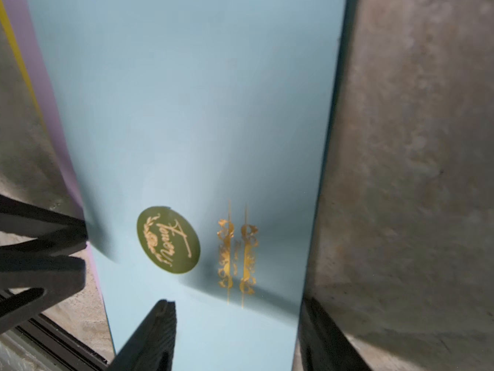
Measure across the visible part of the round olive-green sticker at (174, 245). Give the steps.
True size ≈ 3.3 cm
Endpoints: (141, 212), (194, 266)
Size in the image = √((194 - 141)² + (266 - 212)²) = 76 px
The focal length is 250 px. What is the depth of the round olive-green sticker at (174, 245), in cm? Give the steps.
Depth = focal length · true size / size in the image = 250 · 3.3 / 76 = 10.9 cm
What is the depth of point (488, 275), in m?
0.072
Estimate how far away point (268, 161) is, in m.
0.082
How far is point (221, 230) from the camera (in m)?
0.099
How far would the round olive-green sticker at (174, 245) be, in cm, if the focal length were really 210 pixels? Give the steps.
Depth = focal length · true size / size in the image = 210 · 3.3 / 76 = 9.1 cm
